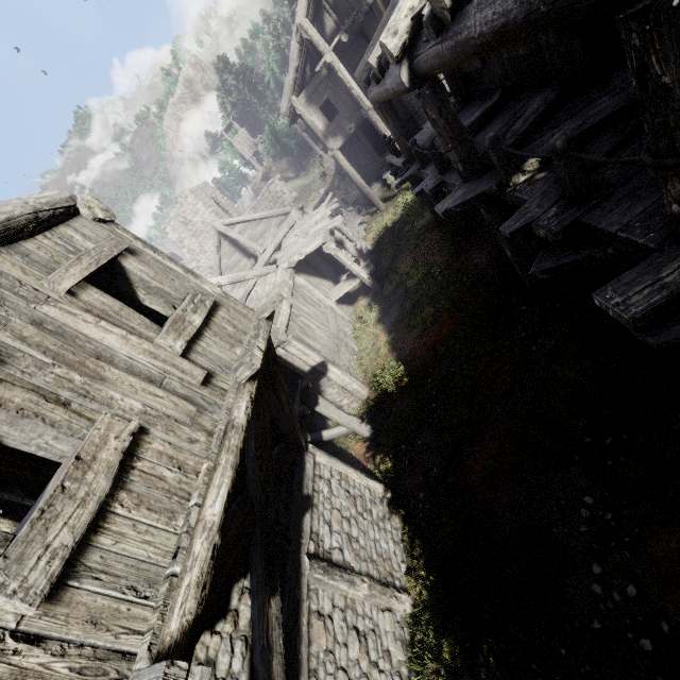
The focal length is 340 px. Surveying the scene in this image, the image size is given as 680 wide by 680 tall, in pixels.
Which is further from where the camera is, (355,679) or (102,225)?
(355,679)

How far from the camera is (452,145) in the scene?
5.91 m

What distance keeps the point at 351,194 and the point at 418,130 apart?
308 inches

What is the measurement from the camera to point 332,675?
4.90 m

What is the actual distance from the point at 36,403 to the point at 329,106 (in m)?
25.4

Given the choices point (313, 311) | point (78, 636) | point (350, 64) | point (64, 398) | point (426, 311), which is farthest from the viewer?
point (350, 64)

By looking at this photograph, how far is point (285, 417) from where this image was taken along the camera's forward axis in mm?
6660

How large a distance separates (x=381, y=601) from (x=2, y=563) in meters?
6.29

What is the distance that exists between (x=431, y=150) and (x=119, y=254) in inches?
251

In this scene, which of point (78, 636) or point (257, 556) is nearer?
point (78, 636)

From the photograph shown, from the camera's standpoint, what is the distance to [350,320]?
1683 cm

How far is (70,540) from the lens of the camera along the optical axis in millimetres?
2150

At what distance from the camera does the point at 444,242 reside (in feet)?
41.9

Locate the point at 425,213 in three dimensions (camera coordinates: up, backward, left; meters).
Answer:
(5.96, -15.95, -4.01)

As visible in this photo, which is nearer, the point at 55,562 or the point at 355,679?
the point at 55,562

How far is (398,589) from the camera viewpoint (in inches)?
267

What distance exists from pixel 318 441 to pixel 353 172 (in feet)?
53.1

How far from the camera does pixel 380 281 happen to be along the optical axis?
1653 cm

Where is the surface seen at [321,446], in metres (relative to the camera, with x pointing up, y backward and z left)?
(-4.45, -14.17, 0.78)

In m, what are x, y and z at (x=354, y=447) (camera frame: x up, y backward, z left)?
(-3.78, -11.91, -0.50)

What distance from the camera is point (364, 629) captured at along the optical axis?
575cm

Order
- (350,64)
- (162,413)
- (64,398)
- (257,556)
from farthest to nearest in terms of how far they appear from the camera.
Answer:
1. (350,64)
2. (257,556)
3. (162,413)
4. (64,398)

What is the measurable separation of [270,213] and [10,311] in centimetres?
2116
